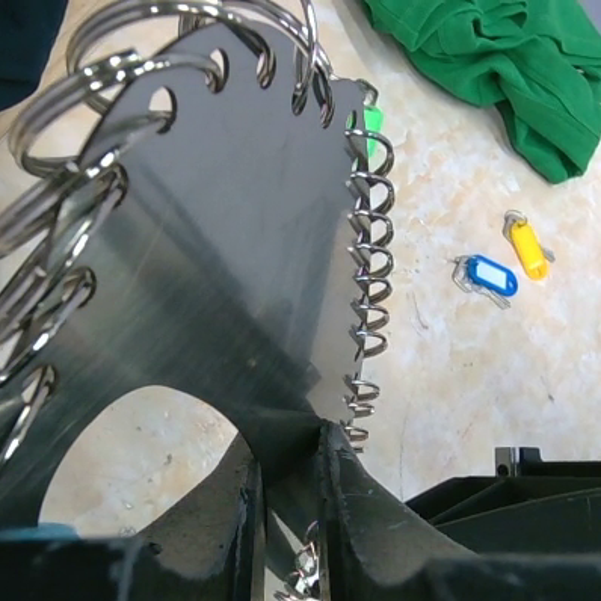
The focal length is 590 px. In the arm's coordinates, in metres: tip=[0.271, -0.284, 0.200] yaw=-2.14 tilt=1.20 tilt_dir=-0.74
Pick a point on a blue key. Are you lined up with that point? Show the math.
Blue key: pixel (486, 272)
Where the gripper would land if lowered straight down: (295, 439)
Error right in the image ≈ 0.224 m
Error up in the image ≈ 0.165 m
Image right, in the arm's axes = (cos(yaw), sin(yaw)) = (cos(-2.14), sin(-2.14)) = (-0.539, -0.842)
Image up, in the arm's axes = (-sin(yaw), cos(yaw)) = (0.842, -0.539)
Move = error right × image right + error up × image up = 0.224 × (-0.539, -0.842) + 0.165 × (0.842, -0.539) = (0.018, -0.278) m
Goal = tip + move = (0.271, -0.284) + (0.018, -0.278) = (0.289, -0.562) m
Distance to move = √(0.018² + (-0.278)²) = 0.279 m
Lined up (within 0.02 m)? 0.279 ≥ 0.02, so no
